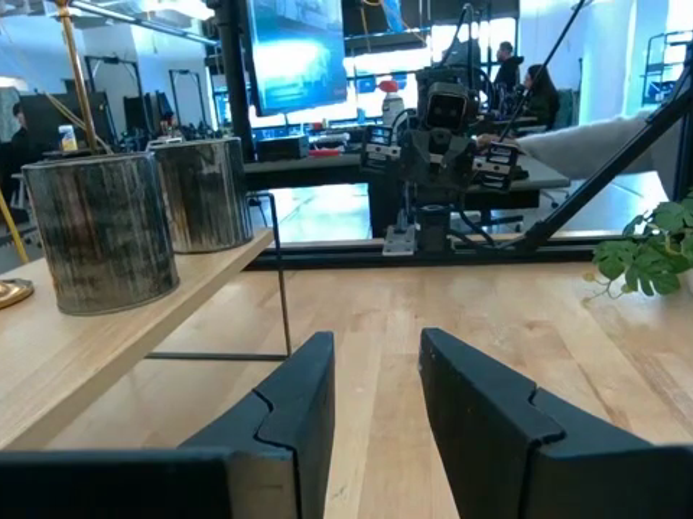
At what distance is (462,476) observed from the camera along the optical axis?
3.20 inches

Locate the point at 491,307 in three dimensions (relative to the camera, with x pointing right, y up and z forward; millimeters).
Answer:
(181, -61, 590)

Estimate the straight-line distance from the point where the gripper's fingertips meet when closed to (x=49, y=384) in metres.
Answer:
0.16

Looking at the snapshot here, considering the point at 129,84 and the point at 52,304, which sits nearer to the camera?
the point at 52,304

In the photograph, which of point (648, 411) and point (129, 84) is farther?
point (129, 84)

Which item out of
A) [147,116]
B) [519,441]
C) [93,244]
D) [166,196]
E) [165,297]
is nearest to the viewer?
[519,441]

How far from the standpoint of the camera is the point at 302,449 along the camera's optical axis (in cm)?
6.1

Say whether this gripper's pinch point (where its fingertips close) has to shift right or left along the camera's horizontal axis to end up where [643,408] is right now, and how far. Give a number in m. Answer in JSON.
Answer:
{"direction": "right", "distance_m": 0.232}

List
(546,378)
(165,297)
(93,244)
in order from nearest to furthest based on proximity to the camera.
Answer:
(93,244) < (165,297) < (546,378)

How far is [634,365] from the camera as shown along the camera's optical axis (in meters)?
0.44

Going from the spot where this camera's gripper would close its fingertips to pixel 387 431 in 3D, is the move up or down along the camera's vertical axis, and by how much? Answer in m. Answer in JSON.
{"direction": "down", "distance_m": 0.119}

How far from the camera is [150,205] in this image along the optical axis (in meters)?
0.27

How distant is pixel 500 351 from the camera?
0.49m

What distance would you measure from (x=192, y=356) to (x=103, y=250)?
28.5cm

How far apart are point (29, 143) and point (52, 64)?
91.1cm

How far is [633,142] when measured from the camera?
68.2 centimetres

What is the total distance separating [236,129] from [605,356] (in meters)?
0.94

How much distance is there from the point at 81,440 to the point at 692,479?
459 mm

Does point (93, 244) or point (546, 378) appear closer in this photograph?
point (93, 244)

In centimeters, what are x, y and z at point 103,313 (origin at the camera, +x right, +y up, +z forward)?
(-14.3, -3.2, 26.9)

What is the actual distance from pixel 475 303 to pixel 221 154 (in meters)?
0.38

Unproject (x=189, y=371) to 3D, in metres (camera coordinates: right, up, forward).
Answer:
(-0.169, -0.120, 0.494)

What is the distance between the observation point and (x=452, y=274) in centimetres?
71.1

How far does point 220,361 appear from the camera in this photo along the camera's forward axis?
50.9 cm

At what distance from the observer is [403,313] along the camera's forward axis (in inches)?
23.27

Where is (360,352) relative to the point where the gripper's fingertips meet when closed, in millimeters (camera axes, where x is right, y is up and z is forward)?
(8, -80, 395)

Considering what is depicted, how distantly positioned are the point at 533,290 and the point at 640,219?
6.17 inches
